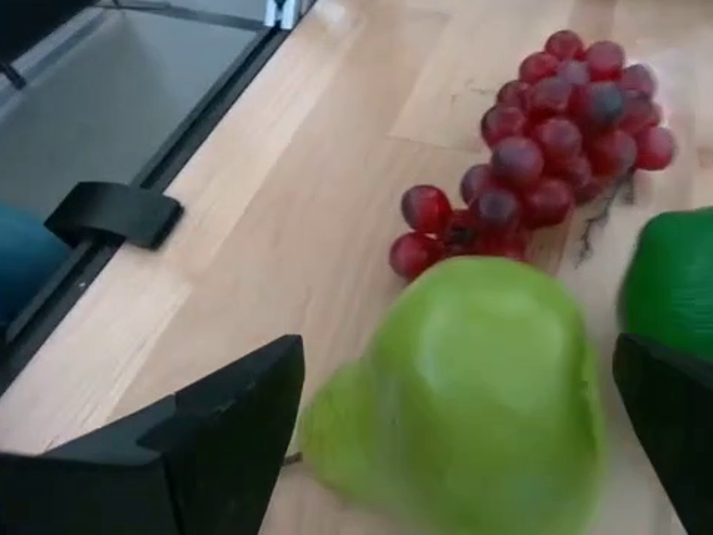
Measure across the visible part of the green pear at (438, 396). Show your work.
True size ≈ 7.6 cm
Edge pixels: (317, 396), (597, 396)
Apparent size = 597 - 317 = 280 px
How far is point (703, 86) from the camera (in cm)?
24.5
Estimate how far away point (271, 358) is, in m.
0.090
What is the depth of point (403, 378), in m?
0.110
